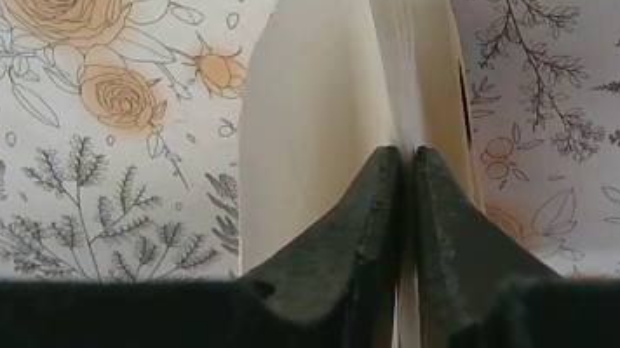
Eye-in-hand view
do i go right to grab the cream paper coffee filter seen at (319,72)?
Nope
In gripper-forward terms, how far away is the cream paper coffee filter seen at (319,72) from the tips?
Something like 0.042 meters.
